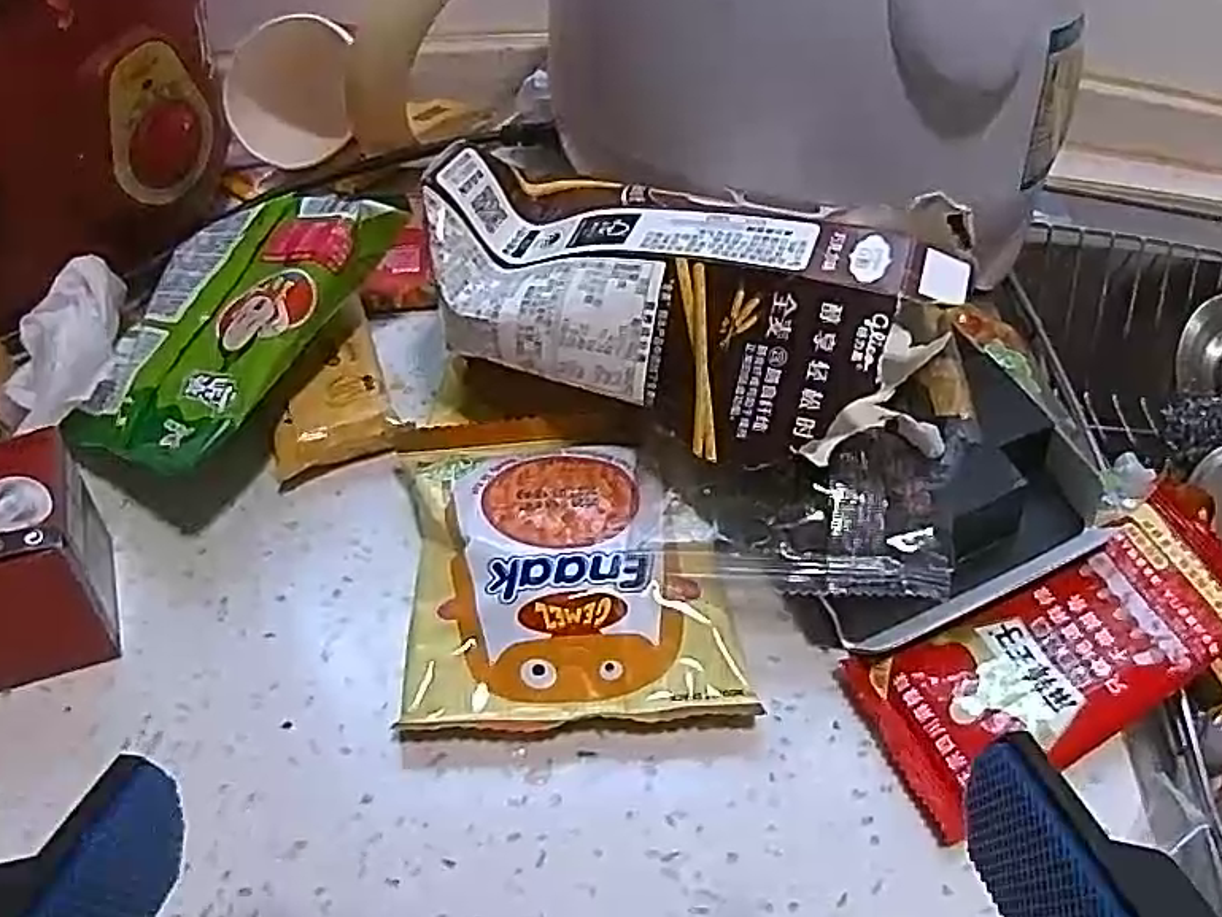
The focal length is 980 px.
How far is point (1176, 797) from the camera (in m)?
0.229
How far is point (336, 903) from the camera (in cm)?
21.6
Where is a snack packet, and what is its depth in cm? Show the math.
Location: (550, 591)
Opposite edges: (417, 589), (714, 589)
Size in the image = 714 - 417 = 297 px
Physical size ≈ 8.2 cm
Depth = focal length * physical size / size in the image = 980 * 8.2 / 297 = 27.1 cm
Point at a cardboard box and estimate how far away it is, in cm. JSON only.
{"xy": [3, 541], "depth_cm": 22.5}
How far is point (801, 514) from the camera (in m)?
0.252
